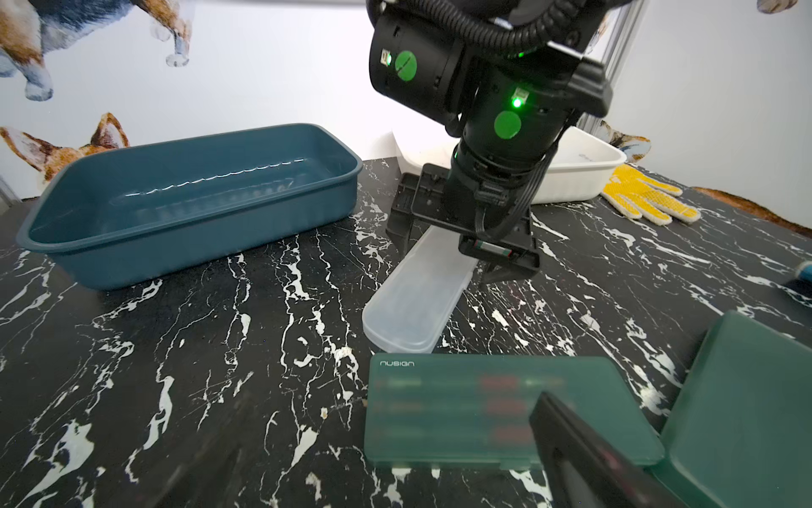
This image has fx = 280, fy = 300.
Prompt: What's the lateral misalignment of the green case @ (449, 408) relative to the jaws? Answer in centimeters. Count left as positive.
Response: -3.8

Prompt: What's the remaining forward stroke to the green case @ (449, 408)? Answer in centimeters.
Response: 7.2

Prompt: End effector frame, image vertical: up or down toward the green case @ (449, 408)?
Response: down

